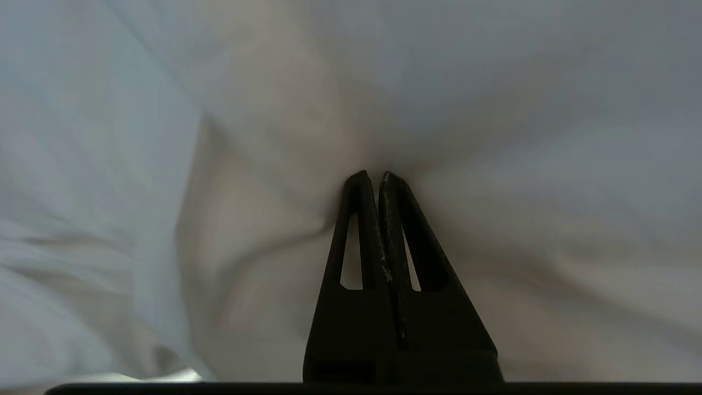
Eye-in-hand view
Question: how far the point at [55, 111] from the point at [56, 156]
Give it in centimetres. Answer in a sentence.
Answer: As the crow flies, the point at [55, 111] to the point at [56, 156] is 2.7 cm.

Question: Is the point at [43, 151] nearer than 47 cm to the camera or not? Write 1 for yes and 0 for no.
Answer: 1

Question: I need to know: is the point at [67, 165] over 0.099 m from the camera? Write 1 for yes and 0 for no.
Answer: 1

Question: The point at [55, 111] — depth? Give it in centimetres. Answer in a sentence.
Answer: From the viewpoint of this photo, the point at [55, 111] is 17.7 cm away.

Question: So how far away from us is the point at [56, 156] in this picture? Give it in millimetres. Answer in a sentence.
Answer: Seen from the camera, the point at [56, 156] lies at a depth of 191 mm.

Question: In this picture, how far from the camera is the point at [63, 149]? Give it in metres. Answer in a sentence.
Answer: From the viewpoint of this photo, the point at [63, 149] is 0.188 m away.

